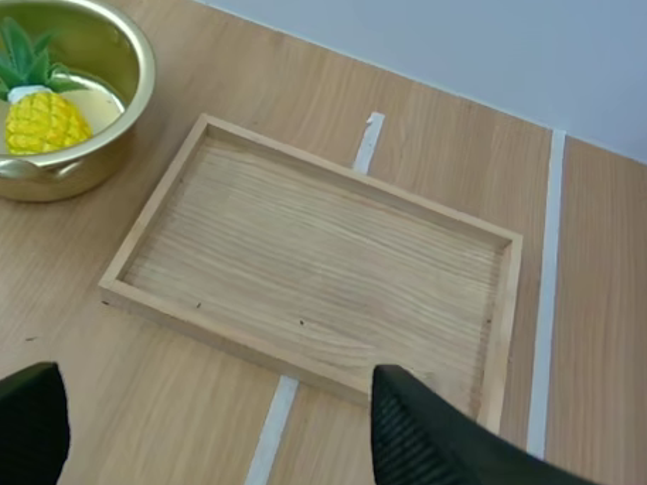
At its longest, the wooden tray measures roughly 258 millimeters.
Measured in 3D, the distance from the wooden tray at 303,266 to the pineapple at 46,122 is 196 millimeters.
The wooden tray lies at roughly 385 millimeters from the camera.
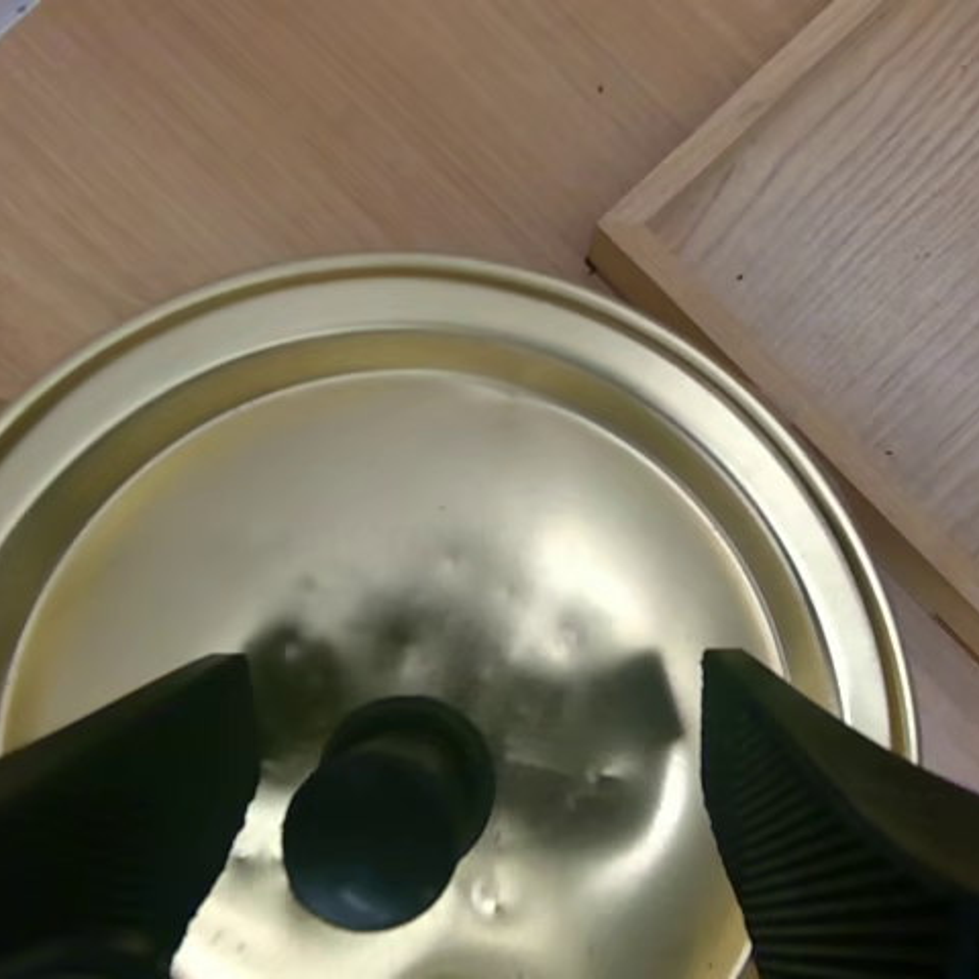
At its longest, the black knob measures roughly 38 millimeters.
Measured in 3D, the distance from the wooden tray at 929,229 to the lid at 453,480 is 147 millimeters.
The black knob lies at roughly 101 millimeters from the camera.
